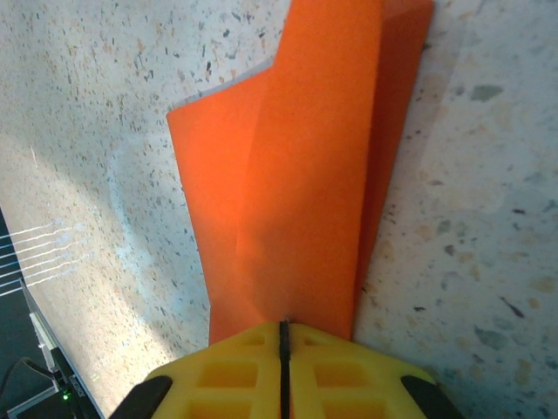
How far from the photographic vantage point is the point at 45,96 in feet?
0.64

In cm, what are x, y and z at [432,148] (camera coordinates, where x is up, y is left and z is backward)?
(1.0, -2.4, -5.5)

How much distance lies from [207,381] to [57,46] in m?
0.17

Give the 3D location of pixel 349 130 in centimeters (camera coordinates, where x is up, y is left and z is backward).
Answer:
(1.5, -1.3, -6.2)

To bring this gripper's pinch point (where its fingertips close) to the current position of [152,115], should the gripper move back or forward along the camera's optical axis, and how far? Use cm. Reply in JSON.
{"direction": "forward", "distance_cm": 2.2}

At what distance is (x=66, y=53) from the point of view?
0.504 ft

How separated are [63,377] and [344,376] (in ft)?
1.76

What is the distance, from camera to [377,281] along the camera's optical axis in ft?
0.23

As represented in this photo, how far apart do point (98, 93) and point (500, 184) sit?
0.489ft

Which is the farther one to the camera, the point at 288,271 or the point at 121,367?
the point at 121,367

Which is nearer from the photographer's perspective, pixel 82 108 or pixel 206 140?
pixel 206 140

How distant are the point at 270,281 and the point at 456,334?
45mm

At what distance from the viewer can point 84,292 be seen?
27.0 cm

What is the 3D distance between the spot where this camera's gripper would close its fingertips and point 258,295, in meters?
0.01

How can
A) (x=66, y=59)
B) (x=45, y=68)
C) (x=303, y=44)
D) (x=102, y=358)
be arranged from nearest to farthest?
(x=303, y=44)
(x=66, y=59)
(x=45, y=68)
(x=102, y=358)

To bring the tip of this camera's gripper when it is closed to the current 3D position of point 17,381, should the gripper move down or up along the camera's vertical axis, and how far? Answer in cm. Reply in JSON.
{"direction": "down", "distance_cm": 30.1}

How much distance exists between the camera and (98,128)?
151 millimetres

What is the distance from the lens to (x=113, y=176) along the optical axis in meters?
0.15

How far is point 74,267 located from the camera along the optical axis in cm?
27.1

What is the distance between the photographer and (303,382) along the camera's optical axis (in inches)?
2.38

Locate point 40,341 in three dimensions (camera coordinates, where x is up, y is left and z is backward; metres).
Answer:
(-0.252, 0.469, -0.660)

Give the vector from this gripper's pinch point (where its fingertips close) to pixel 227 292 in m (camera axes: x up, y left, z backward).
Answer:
(0.009, 0.018, -0.015)

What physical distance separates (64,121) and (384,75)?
0.615ft

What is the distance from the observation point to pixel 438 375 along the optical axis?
6.5 cm

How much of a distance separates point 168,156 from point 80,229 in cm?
14.8

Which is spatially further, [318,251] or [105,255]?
[105,255]

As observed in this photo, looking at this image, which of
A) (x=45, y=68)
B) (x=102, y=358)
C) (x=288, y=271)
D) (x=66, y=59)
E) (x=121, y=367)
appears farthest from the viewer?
(x=102, y=358)
